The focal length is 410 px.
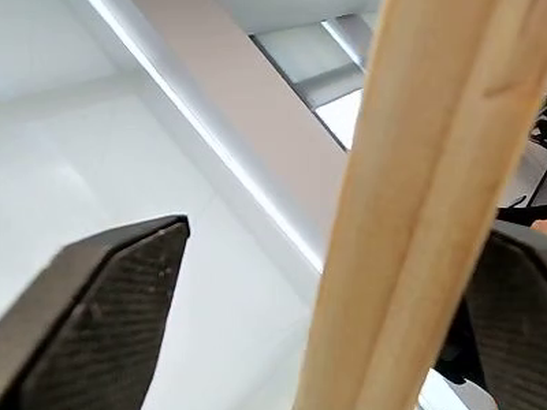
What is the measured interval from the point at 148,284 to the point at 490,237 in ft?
0.220

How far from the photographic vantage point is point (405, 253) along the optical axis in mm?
65

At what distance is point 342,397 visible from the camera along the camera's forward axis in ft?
0.256

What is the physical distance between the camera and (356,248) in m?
0.069

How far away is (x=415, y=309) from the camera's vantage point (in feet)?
0.216

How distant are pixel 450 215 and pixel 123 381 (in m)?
0.062

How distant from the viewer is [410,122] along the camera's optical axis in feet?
0.194

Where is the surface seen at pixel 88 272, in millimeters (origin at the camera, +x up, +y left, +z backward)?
(-11, 29, -70)

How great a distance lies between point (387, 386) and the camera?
71 mm

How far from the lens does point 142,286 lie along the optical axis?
0.081 meters

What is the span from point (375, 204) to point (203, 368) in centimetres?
165.5

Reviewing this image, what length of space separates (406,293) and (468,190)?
19 mm

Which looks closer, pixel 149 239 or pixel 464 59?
pixel 464 59

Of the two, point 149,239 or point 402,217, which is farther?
point 149,239

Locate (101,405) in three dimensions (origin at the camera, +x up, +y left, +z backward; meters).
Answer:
(-0.032, 0.027, -0.070)

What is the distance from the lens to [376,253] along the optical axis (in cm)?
6.7

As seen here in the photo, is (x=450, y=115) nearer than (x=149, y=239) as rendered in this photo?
Yes

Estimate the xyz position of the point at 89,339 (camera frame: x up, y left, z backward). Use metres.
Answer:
(-0.020, 0.027, -0.067)

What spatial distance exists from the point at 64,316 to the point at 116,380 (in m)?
0.018

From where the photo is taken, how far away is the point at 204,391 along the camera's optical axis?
1546 millimetres

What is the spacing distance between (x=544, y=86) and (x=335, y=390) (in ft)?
0.205
